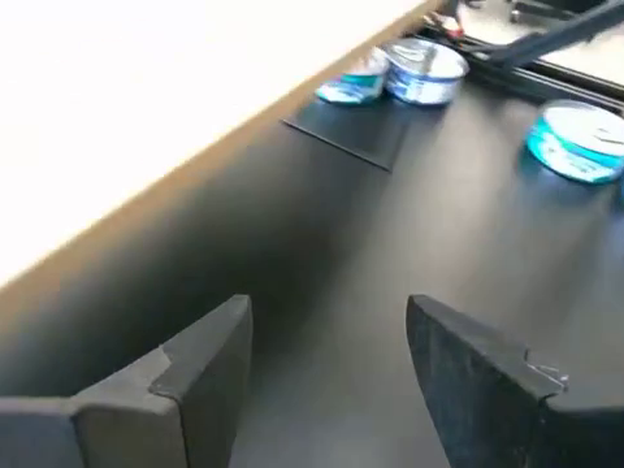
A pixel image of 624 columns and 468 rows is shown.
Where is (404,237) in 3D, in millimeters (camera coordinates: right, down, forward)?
(66, 2, 304)

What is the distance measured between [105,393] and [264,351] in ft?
0.577

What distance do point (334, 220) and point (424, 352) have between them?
8.40 inches

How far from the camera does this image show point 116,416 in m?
0.039

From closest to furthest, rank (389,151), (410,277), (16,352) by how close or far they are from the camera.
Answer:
1. (16,352)
2. (410,277)
3. (389,151)

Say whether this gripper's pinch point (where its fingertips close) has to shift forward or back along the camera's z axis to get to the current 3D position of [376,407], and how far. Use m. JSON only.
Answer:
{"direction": "forward", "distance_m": 0.107}

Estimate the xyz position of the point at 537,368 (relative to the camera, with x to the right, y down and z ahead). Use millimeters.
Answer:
(36, 21, 68)

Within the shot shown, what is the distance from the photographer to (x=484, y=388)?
72 millimetres

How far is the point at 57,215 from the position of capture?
0.342 ft

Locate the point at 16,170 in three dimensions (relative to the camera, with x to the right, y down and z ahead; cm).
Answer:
(-8.0, -1.7, 10.9)

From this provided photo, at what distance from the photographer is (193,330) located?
81mm

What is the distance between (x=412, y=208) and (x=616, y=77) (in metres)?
0.387

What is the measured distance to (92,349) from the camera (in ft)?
0.698

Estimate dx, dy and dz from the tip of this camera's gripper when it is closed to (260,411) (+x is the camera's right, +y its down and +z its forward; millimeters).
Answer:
(-30, 67, 95)

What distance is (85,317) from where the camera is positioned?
0.224m

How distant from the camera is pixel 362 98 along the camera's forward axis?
0.417 meters

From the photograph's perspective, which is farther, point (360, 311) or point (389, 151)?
point (389, 151)

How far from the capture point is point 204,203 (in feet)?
0.971

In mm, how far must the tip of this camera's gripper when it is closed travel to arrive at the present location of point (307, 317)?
140

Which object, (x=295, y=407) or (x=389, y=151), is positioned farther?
(x=389, y=151)

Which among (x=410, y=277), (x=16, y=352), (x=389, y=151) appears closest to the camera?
(x=16, y=352)

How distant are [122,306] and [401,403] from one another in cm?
16.1

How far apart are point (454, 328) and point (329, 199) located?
24.0 cm

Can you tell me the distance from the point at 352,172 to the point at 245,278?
0.139 meters

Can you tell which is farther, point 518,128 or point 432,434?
point 518,128

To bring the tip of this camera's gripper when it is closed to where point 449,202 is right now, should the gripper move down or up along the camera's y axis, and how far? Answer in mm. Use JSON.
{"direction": "up", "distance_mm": 45}

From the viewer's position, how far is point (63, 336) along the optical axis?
21.5cm
